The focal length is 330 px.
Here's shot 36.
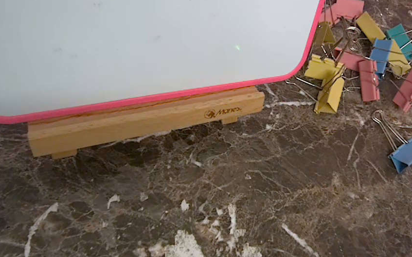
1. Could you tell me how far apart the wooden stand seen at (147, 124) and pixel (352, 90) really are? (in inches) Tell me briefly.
Roughly 11.3 in.
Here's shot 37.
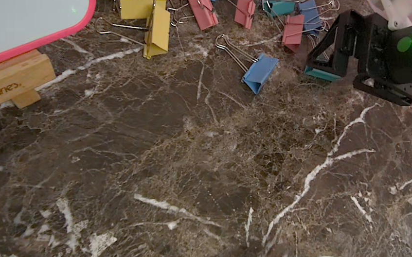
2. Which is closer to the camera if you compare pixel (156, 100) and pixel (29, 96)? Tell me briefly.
pixel (29, 96)
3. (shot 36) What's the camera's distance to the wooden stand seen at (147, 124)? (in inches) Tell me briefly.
Roughly 10.9 in from the viewpoint.
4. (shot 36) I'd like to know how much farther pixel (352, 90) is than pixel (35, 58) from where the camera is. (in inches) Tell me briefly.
7.4 in more distance.
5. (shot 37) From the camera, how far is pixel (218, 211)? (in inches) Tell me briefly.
12.8 in from the camera.
